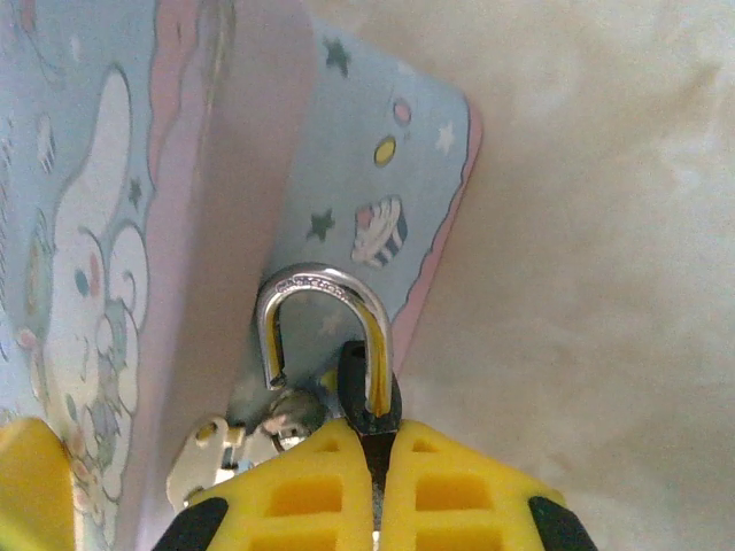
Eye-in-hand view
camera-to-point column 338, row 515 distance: 0.060 m
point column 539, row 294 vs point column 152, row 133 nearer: point column 152, row 133
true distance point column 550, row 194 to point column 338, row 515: 0.082 m
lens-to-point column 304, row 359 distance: 0.099 m
